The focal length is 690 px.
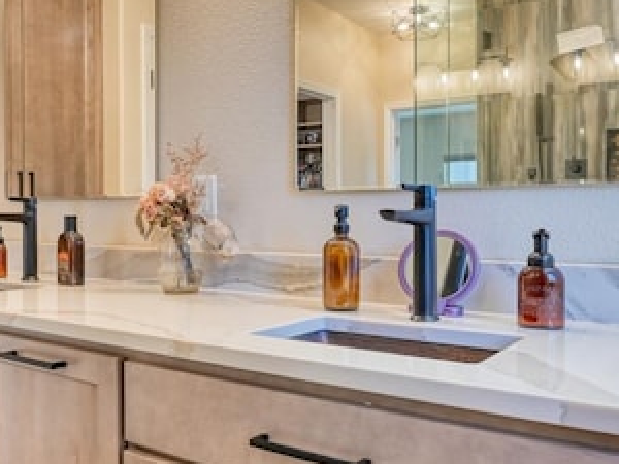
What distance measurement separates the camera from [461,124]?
1.46 metres

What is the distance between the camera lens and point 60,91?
216cm

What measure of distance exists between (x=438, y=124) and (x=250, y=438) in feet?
2.61

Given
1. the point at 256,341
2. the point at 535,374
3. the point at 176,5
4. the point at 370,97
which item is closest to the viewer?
the point at 535,374

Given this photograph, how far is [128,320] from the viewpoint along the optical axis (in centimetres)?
126

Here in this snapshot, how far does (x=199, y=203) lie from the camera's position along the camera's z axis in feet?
5.74

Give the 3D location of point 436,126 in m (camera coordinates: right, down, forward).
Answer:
(0.26, -0.22, 1.49)

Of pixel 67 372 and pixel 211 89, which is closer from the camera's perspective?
pixel 67 372

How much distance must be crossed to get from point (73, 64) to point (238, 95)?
2.28ft

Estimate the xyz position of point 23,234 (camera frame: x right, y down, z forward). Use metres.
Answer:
(-0.92, 0.01, 2.12)

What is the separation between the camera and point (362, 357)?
37.5 inches

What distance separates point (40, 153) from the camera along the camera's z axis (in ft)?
7.28

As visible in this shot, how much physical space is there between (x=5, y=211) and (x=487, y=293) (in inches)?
67.0

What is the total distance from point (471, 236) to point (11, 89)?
1.68 meters

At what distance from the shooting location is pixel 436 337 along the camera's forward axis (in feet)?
4.05

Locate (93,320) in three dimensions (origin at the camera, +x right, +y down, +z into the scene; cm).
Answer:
(-40, 17, 125)

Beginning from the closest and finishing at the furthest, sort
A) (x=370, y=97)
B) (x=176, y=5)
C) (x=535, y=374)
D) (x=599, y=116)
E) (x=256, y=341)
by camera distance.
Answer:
(x=535, y=374), (x=256, y=341), (x=599, y=116), (x=370, y=97), (x=176, y=5)

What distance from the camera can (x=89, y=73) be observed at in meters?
2.07

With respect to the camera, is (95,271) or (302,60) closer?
(302,60)

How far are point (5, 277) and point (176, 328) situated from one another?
1.19 metres

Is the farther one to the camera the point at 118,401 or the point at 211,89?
the point at 211,89

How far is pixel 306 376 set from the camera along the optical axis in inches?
37.2

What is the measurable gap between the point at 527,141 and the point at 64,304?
1.03 m
